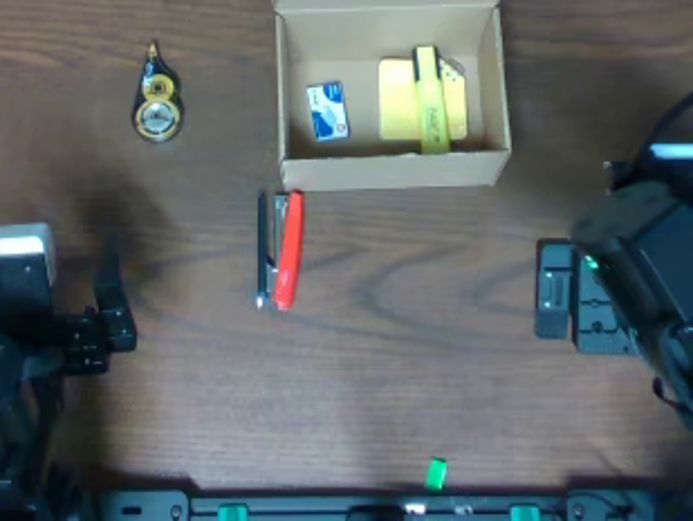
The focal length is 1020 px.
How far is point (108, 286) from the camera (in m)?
0.724
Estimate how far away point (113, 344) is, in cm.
75.9
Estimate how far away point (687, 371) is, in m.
0.532
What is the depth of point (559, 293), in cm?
65.6
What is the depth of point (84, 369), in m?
0.744
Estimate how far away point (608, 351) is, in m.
0.643
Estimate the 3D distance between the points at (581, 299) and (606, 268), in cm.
11.3
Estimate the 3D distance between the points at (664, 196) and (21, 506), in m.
0.422
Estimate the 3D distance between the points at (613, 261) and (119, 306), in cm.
37.1
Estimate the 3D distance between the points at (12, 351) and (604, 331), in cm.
36.2
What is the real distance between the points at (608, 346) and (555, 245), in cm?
7.1
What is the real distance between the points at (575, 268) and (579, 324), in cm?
3.6
